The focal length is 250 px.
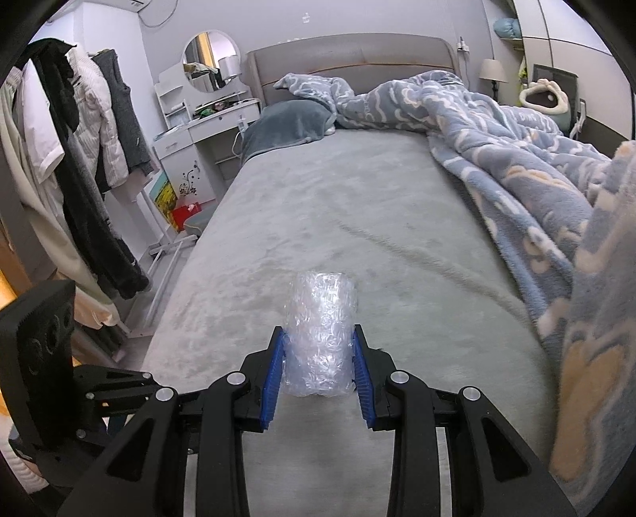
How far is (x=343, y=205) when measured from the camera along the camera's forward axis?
39.3cm

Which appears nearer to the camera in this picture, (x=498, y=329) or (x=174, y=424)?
(x=174, y=424)

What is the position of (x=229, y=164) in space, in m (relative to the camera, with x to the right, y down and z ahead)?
(-0.689, -0.809, 1.708)

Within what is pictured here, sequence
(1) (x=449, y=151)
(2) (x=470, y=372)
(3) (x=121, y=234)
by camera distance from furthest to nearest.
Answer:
1. (3) (x=121, y=234)
2. (1) (x=449, y=151)
3. (2) (x=470, y=372)

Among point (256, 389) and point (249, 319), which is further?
point (249, 319)

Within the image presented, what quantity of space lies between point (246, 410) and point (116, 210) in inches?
57.21

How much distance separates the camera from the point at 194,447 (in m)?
0.10

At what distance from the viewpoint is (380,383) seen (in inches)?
2.96

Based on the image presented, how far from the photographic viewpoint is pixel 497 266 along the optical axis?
22.5 centimetres

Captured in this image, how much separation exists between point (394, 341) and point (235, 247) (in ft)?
0.90

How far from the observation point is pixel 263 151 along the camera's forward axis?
0.85 m

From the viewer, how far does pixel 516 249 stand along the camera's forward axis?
20.7 centimetres

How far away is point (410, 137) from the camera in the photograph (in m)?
0.69

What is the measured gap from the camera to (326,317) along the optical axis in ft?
0.35

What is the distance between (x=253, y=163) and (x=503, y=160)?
0.71 metres

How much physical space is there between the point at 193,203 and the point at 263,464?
1.81 meters

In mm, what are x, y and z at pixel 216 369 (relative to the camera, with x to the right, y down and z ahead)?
(-96, 96, 205)

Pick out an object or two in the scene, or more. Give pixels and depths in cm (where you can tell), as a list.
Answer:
- blue patterned fleece blanket (517,167)
- bed (318,223): 36.3 cm
- white dressing table (199,127): 126.0 cm
- grey pillow (290,123): 86.5 cm
